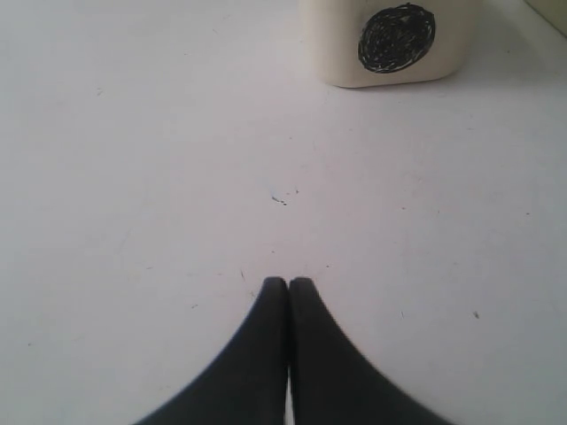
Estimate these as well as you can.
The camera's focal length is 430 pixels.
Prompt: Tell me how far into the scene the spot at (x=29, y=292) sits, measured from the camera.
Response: about 0.272 meters

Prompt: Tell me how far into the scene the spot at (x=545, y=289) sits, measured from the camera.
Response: about 0.256 meters

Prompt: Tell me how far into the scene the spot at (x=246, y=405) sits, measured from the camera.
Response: about 0.063 meters

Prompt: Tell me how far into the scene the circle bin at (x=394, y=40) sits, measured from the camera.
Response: about 0.380 meters

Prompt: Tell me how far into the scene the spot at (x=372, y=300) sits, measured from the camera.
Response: about 0.255 meters

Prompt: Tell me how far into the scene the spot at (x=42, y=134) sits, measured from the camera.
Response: about 0.398 meters

